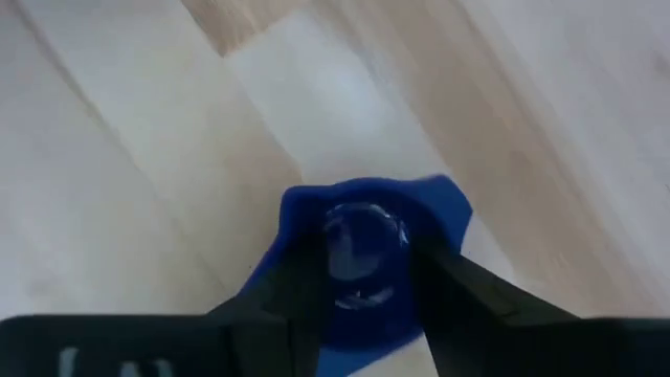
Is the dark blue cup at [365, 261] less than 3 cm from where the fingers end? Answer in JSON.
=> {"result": true}
